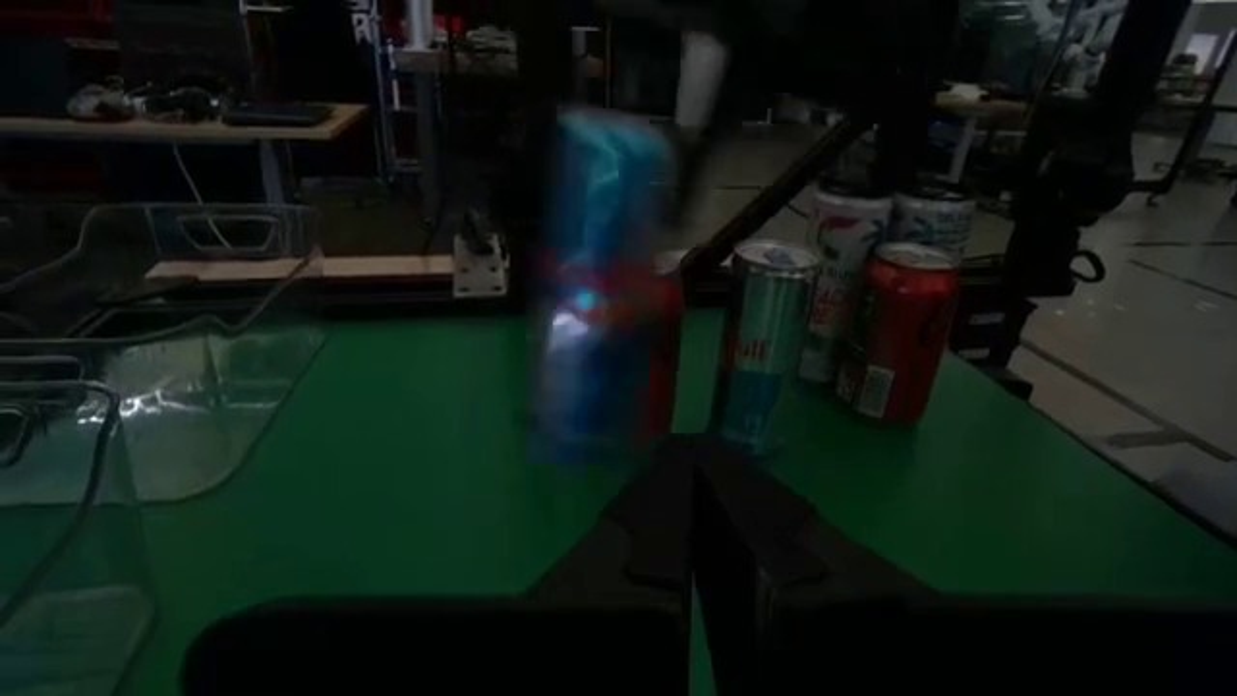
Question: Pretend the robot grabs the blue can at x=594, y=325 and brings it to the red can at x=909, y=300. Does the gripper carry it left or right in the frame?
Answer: right

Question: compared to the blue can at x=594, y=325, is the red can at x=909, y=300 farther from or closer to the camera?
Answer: farther

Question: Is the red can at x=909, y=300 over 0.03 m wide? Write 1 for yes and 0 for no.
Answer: 1

